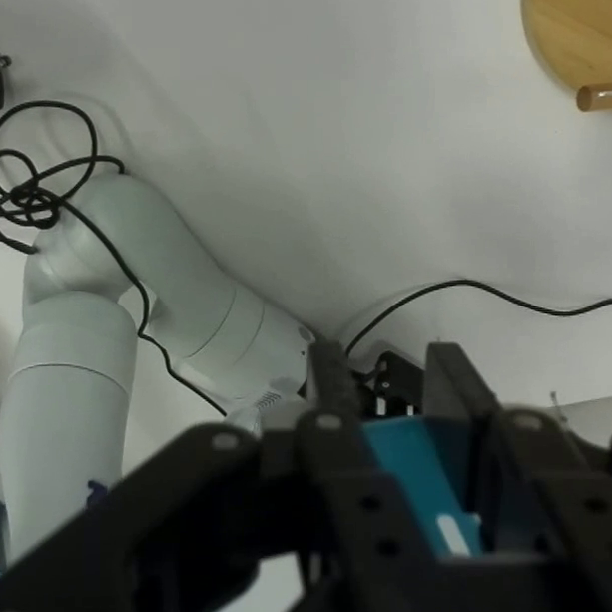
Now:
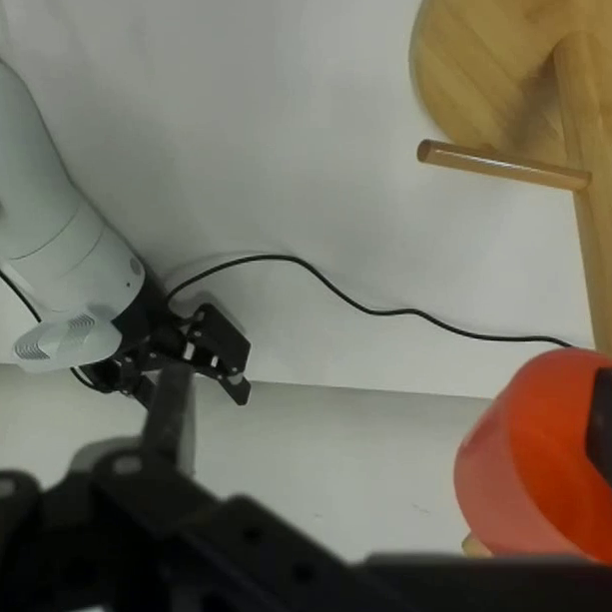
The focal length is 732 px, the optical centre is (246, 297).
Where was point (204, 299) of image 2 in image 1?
[381, 348]
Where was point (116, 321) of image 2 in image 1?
[301, 392]
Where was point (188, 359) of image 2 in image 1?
[381, 414]
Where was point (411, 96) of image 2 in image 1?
[540, 72]
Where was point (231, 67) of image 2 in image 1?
[345, 107]
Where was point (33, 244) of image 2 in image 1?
[202, 338]
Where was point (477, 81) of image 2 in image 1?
[609, 31]
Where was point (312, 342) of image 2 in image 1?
[507, 364]
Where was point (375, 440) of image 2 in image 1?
hidden
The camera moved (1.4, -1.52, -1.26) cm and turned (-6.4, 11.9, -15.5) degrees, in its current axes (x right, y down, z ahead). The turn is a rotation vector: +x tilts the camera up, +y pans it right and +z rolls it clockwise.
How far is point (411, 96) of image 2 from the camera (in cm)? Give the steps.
Match in image 1: (540, 72)
Lens distortion: small
With the camera's turn undone = (540, 72) rotated by (6.4, -11.9, 15.5) degrees = (441, 64)
Disparity in y = 64 − 96 = -32 px
Pixels from centre = 64 − 297 = -233 px
Depth = (focal length × move down − pixels from centre × move ahead) / disparity = (732 × (-1.52) − (-233) × (-1.26)) / (-32) = (-1112.64 − 293.58) / (-32) = -1406.22 / (-32) = 43.9 cm
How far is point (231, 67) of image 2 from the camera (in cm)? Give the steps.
Match in image 1: (345, 107)
Lens distortion: small
With the camera's turn undone = (345, 107) rotated by (6.4, -11.9, 15.5) degrees = (254, 35)
Disparity in y = 35 − 67 = -32 px
Pixels from centre = 35 − 297 = -262 px
Depth = (focal length × move down − pixels from centre × move ahead) / disparity = (732 × (-1.52) − (-262) × (-1.26)) / (-32) = (-1112.64 − 330.12) / (-32) = -1442.76 / (-32) = 45.1 cm
